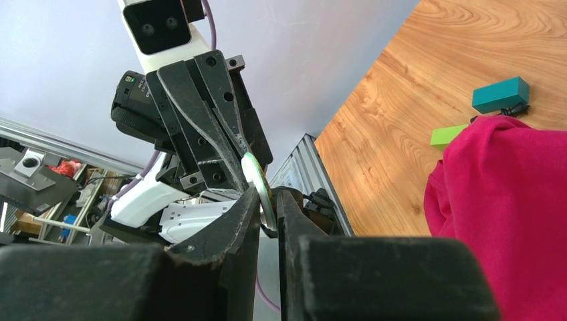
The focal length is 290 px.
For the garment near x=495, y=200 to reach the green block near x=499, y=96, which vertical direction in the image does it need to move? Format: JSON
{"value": "up"}
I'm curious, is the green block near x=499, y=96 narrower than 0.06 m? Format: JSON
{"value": true}
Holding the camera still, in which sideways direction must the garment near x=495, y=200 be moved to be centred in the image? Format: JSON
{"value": "left"}
